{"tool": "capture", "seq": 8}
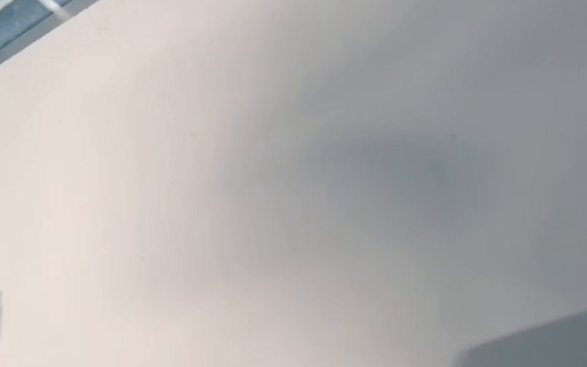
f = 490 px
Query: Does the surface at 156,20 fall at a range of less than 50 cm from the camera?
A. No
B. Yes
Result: B.
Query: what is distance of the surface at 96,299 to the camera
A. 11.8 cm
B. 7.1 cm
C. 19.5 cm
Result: C.
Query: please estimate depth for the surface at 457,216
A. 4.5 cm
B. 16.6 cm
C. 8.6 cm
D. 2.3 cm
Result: B.
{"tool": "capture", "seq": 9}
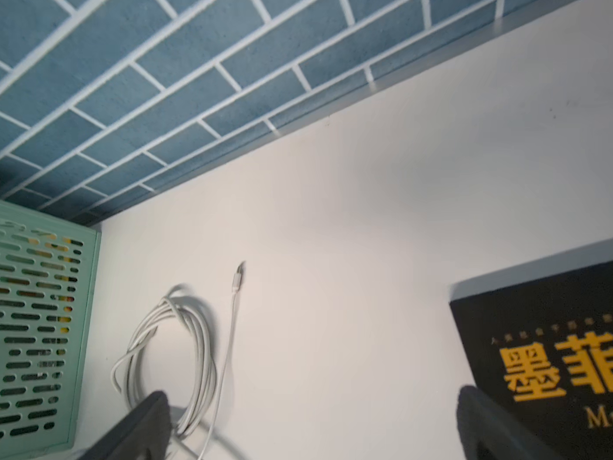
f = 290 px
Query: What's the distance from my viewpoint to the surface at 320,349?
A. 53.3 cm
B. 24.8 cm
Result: B.
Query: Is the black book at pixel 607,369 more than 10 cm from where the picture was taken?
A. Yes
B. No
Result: A.
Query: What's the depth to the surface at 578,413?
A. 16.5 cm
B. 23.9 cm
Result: A.
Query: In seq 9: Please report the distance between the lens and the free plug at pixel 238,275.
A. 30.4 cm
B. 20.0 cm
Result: A.
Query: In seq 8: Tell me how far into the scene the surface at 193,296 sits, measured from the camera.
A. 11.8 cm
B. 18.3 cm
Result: B.
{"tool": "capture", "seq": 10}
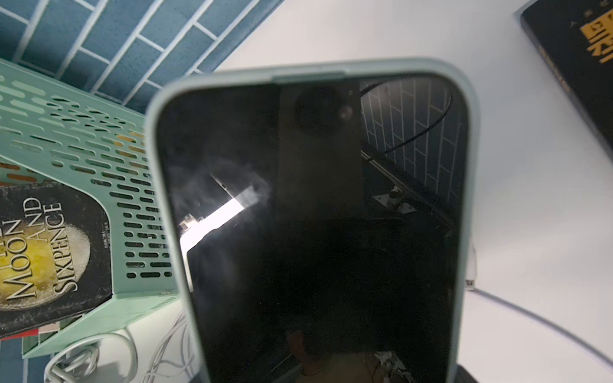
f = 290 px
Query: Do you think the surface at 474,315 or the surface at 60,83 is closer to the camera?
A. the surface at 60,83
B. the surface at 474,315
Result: B.
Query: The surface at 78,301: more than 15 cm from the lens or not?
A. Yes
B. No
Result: A.
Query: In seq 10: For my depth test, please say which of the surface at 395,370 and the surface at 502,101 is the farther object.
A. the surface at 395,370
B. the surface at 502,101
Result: B.
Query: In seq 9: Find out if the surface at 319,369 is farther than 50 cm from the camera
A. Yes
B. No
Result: B.
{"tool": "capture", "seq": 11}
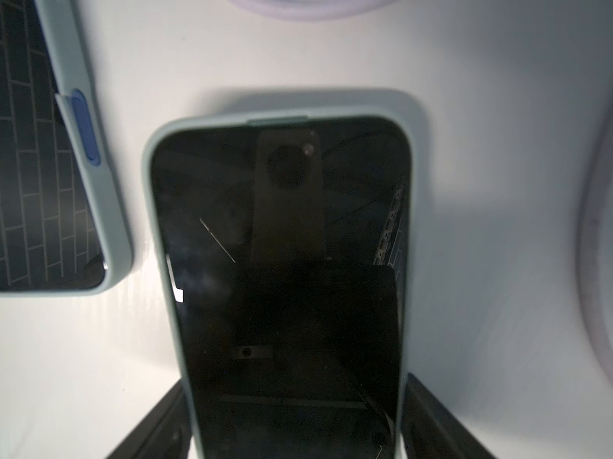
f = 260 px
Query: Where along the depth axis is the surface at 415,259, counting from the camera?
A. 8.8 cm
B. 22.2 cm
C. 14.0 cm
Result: A.
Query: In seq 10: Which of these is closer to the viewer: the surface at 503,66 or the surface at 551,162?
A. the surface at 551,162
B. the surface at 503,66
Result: A.
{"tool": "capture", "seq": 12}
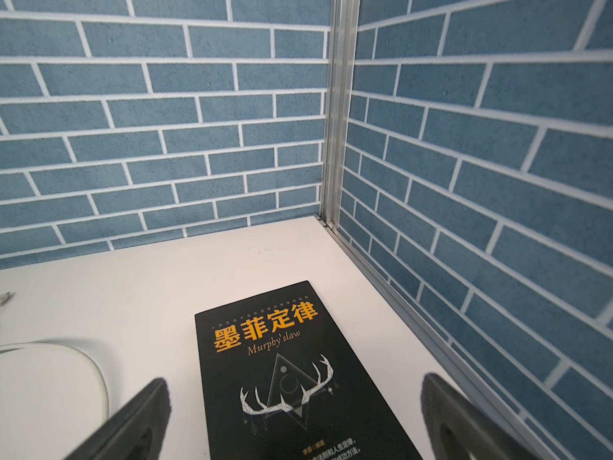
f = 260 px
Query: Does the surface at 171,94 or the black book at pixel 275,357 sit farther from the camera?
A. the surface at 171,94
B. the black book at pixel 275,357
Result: A.
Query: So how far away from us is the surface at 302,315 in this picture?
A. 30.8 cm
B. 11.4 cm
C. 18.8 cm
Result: A.
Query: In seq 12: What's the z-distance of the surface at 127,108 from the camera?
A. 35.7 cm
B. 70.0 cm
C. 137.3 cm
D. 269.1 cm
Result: A.
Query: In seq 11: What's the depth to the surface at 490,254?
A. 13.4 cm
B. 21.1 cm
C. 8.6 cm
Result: C.
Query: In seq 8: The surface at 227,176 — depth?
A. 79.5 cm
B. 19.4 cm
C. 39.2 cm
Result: B.
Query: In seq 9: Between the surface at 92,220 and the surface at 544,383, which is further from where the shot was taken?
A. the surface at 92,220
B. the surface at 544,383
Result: A.
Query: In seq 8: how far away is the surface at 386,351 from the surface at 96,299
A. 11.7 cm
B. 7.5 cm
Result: A.
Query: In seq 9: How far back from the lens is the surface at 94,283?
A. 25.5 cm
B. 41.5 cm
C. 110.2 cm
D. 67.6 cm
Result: B.
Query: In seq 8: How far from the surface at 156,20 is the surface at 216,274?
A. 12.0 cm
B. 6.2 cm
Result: A.
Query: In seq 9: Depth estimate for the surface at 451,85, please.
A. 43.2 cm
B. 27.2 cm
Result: B.
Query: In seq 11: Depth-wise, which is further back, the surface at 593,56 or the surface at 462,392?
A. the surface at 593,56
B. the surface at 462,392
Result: B.
